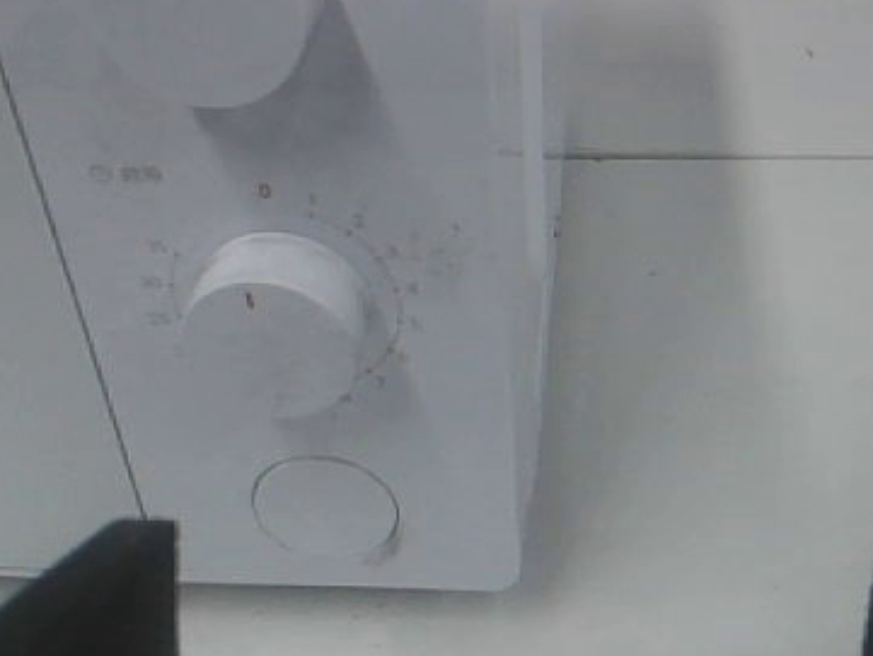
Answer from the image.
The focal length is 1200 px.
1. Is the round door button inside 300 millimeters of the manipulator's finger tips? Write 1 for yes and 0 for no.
1
